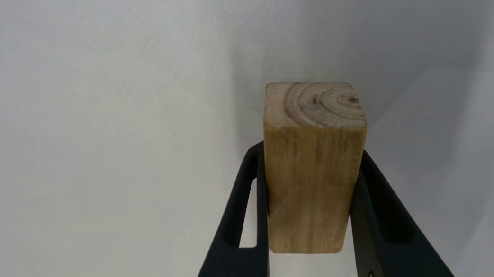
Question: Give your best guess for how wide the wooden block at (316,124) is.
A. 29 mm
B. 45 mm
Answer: A

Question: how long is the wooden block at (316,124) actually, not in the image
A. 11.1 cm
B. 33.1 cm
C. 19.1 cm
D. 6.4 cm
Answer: D

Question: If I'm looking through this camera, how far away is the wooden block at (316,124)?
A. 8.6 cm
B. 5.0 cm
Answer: A

